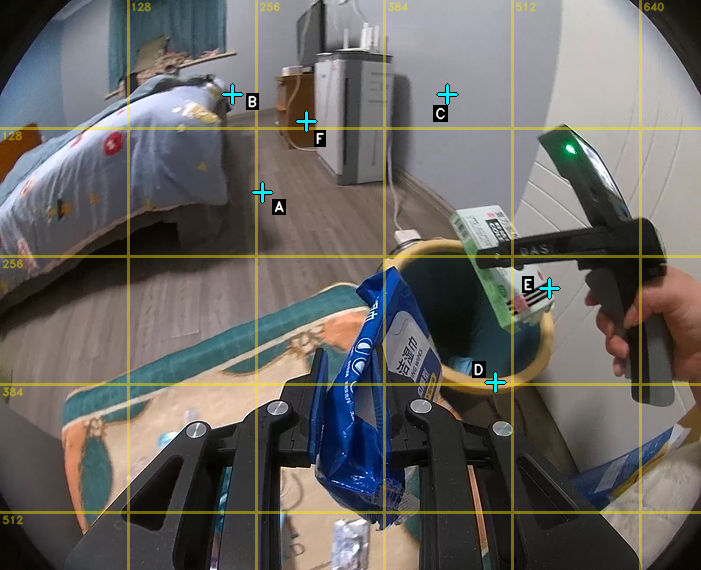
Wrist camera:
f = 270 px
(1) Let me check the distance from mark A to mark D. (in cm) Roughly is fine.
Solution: 111
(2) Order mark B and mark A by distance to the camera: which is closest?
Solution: mark A
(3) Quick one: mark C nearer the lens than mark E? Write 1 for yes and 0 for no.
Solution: 0
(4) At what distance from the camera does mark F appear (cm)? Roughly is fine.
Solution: 138
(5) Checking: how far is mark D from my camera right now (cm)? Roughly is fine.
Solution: 25
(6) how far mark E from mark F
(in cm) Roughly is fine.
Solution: 161
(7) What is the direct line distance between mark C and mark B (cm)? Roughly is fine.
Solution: 275
